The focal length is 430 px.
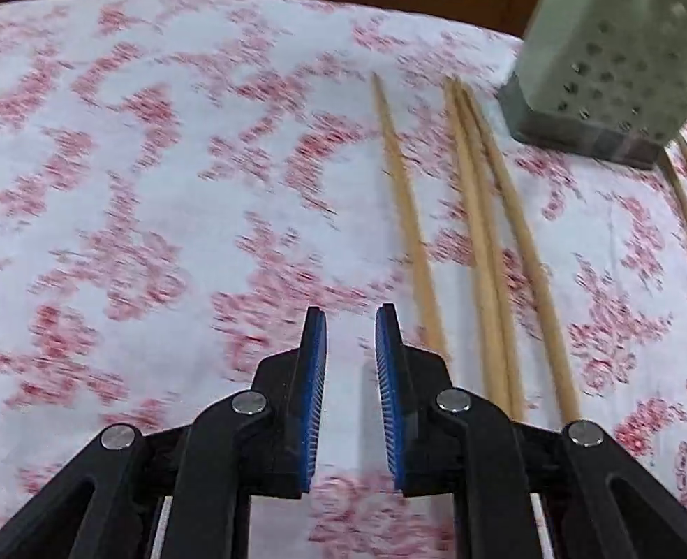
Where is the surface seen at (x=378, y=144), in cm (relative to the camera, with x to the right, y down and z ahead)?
(1.8, -6.9, 21.4)

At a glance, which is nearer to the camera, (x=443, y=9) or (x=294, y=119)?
(x=294, y=119)

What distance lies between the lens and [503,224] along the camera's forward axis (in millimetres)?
200

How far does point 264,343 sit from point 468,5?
1.429 meters

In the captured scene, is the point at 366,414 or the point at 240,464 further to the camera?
the point at 366,414

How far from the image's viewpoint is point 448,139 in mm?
226

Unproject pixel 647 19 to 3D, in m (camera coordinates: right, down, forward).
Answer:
(0.157, -0.125, 0.148)

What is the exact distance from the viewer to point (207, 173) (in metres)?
0.189

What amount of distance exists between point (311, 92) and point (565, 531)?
23.2 centimetres

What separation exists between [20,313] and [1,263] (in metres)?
0.029

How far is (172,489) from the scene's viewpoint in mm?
70

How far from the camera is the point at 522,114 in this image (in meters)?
0.225

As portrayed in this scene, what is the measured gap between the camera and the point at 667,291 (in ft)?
0.634

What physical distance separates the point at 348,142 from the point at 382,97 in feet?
0.150

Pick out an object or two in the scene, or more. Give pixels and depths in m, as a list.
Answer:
- worktop (74,191): 0.172 m
- pale perforated holder (625,65): 0.178 m

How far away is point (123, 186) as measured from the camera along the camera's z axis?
178 mm

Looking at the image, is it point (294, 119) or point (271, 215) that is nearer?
point (271, 215)

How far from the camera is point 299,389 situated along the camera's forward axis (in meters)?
0.090
